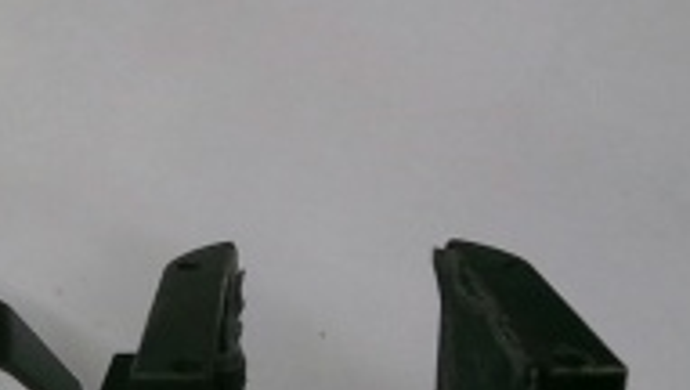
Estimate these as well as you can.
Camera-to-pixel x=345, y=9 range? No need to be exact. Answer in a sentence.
It's 38 cm away.
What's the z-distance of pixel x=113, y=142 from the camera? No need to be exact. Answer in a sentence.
I'd say 33 cm.
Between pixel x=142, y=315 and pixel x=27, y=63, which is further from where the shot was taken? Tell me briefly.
Farther: pixel x=27, y=63
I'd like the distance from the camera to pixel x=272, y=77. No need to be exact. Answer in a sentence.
I'd estimate 35 cm.
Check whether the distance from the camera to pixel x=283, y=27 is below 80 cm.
Yep.
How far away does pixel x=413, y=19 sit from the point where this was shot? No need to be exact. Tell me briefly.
38 cm or so.
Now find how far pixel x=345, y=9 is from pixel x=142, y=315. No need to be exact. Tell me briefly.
Best guess: 19 cm.
